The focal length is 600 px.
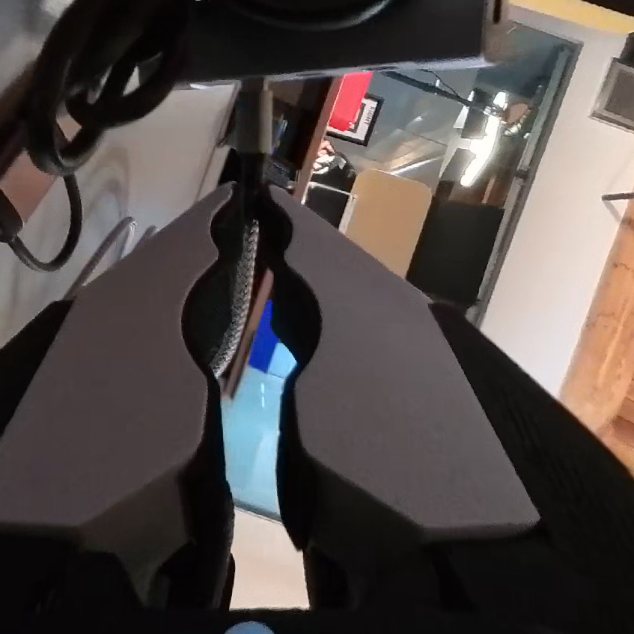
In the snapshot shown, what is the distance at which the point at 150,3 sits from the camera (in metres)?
0.11

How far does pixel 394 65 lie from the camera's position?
112 mm

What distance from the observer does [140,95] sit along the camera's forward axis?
0.12 meters

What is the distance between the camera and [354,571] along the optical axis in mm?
80
